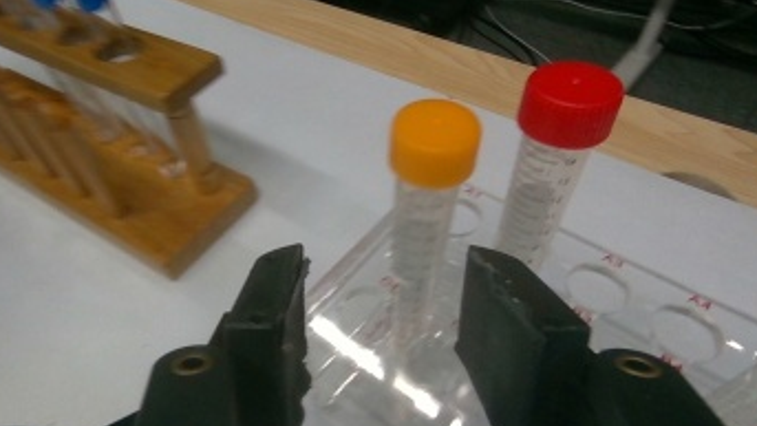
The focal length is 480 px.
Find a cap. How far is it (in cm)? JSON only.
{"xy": [572, 96], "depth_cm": 10.3}
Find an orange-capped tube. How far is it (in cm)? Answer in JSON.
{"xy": [435, 126], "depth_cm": 10.8}
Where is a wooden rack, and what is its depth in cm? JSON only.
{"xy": [140, 184], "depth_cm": 26.0}
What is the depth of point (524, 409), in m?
0.075
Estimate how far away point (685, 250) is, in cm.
23.1
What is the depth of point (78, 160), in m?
0.215
